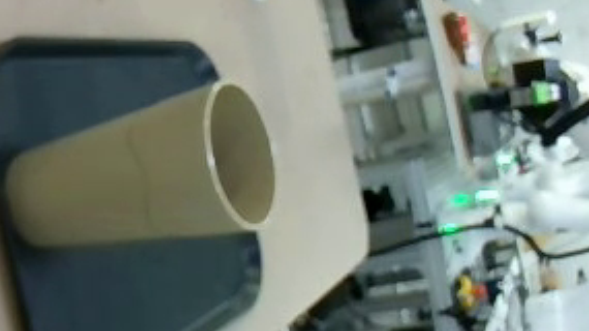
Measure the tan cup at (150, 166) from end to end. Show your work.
Real size: about 16.9 cm
Edge pixels: (4, 182), (271, 153)
Size in pixels = sqrt((271 - 4)^2 + (182 - 153)^2) = 269 px
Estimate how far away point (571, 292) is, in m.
2.346
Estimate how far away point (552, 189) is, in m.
2.260
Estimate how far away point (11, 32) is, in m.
0.506
